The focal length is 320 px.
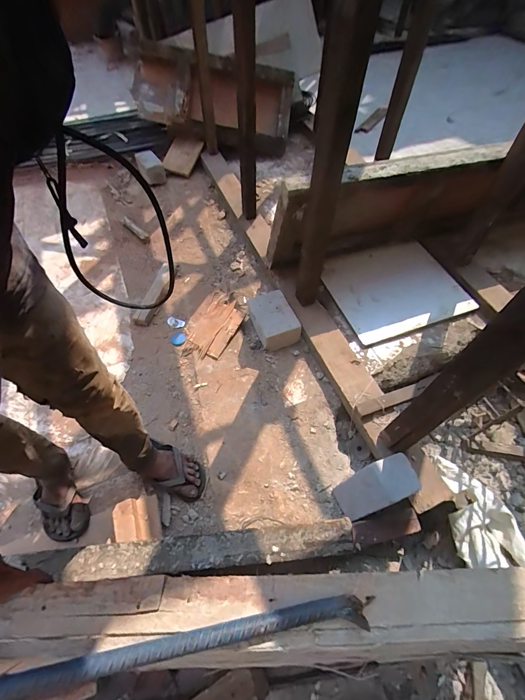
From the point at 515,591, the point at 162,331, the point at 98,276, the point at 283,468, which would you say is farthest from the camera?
the point at 98,276

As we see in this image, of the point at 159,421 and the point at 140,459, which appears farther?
the point at 159,421

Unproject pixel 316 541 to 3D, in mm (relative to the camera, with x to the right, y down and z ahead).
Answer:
(122, 434, 731)

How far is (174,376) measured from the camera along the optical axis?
116.0 cm

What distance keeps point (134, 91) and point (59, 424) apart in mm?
2131

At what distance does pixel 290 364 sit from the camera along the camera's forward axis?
46.51 inches

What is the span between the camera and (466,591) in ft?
1.346

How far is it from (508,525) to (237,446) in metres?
0.762

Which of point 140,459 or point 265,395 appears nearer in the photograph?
point 140,459

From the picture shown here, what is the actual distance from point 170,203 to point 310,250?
35.49 inches

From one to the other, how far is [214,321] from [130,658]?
3.255ft

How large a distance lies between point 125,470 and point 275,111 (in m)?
1.773

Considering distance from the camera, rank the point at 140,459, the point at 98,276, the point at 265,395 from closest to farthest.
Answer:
the point at 140,459
the point at 265,395
the point at 98,276

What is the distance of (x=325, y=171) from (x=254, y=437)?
966 mm

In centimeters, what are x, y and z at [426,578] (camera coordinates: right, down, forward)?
(21.3, 29.6, 41.9)

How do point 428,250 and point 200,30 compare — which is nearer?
point 200,30

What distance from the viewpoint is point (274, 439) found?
1030 millimetres

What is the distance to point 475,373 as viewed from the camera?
0.585 meters

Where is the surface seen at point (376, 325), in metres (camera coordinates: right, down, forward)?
(0.449, -0.097, 1.276)

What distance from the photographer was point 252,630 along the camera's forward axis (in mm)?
375

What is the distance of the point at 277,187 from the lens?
1.602 m

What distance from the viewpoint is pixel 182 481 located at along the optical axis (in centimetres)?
93.0

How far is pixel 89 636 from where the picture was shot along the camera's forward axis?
0.397 meters
